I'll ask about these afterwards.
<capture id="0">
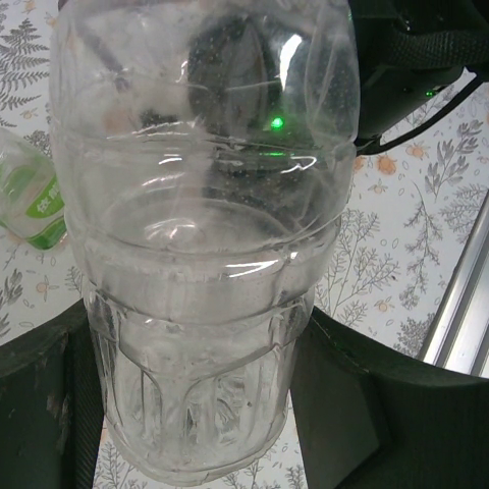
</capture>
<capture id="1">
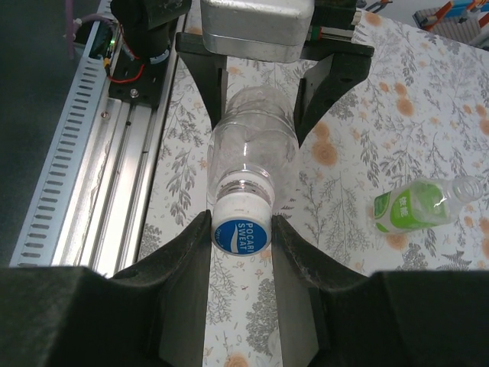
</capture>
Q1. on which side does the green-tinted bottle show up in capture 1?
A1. right

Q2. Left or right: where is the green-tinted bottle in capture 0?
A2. left

